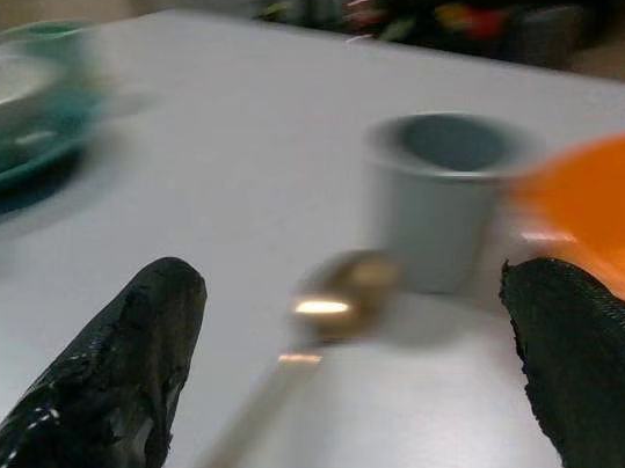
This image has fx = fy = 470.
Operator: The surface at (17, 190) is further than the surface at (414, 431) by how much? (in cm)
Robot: Approx. 18.5 cm
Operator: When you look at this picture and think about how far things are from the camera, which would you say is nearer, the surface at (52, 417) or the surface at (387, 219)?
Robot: The surface at (52, 417)
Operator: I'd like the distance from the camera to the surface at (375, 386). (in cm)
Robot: Approx. 22.3 cm
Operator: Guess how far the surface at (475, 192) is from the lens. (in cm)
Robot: Approx. 23.2 cm
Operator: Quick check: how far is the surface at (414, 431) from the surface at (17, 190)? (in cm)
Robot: Approx. 36.0 cm
